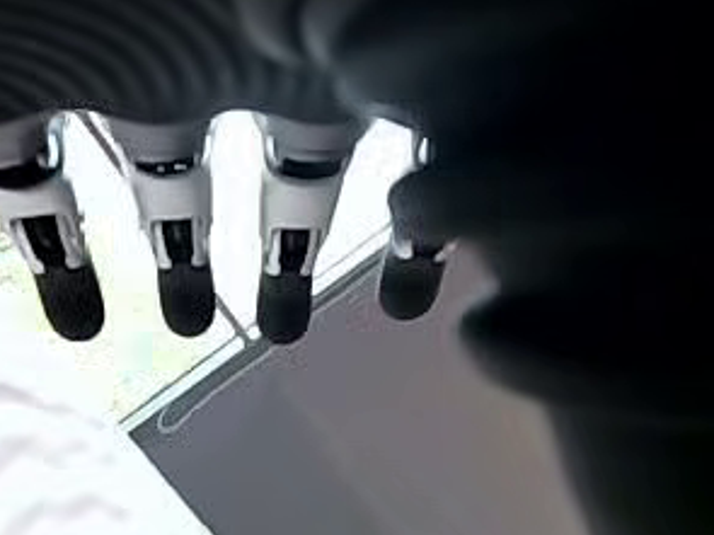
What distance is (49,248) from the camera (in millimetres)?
155

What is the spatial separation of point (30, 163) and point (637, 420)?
0.111 meters

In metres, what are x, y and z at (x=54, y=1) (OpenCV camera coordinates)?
(-0.032, -0.028, 0.078)

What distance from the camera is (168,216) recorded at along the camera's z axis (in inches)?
6.52

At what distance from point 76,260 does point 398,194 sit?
0.106 m

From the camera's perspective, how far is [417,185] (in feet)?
0.242

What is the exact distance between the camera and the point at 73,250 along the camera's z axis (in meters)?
0.158

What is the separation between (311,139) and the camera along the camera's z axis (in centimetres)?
14.6

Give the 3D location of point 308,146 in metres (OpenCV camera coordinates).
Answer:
(-0.010, -0.023, 0.149)

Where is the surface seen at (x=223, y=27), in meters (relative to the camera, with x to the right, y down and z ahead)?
(-0.015, -0.025, 0.083)

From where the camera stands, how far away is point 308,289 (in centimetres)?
19.4

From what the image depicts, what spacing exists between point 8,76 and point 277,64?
0.037 metres

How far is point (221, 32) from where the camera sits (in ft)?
0.275

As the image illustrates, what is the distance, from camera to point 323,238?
0.178 metres

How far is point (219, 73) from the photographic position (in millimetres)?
89
